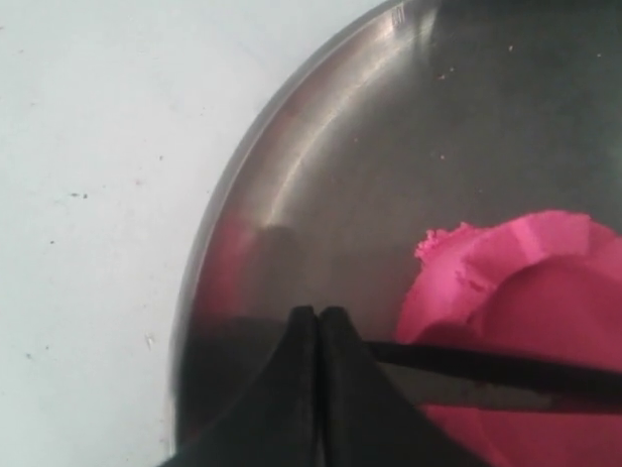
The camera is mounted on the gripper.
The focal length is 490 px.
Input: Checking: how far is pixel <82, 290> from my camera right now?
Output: 0.135 meters
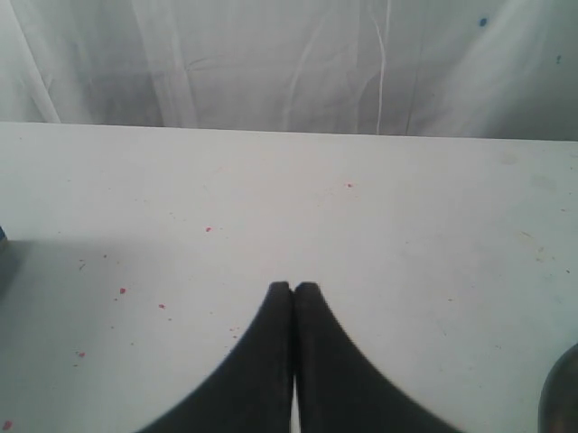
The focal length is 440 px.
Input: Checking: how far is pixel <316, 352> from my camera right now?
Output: 0.082 meters
